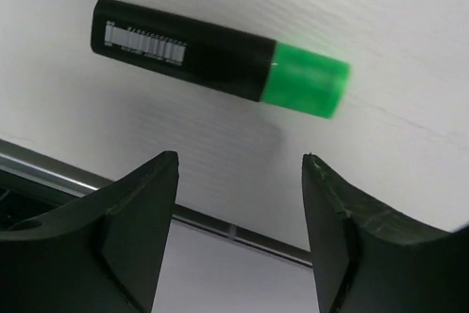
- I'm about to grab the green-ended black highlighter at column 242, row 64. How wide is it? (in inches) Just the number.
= 1.0
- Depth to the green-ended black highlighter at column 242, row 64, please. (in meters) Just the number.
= 0.147
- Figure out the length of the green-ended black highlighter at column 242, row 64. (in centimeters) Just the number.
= 10.3
